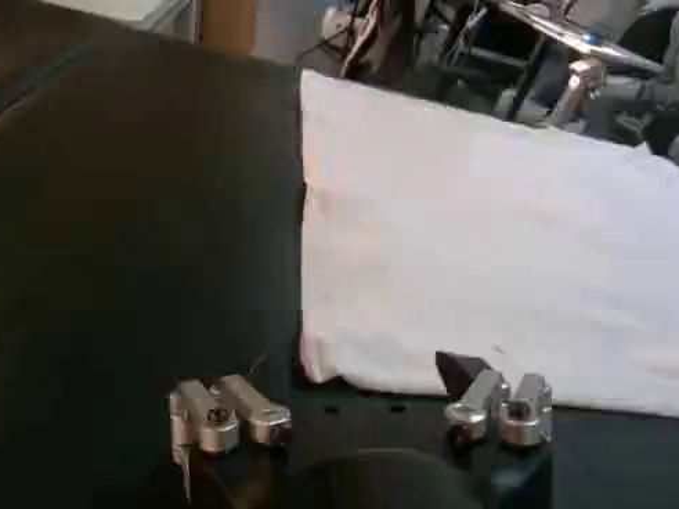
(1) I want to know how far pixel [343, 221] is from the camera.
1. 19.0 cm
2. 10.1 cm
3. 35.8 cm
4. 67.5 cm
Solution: 3
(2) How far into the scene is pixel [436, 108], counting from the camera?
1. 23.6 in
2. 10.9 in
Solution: 1
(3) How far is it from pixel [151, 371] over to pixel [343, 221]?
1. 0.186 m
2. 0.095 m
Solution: 1
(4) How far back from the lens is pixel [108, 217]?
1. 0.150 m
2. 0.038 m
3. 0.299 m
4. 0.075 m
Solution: 3
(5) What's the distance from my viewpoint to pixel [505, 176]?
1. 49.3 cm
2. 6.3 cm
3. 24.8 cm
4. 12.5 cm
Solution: 1
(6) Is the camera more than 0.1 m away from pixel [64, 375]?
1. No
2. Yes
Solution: 2
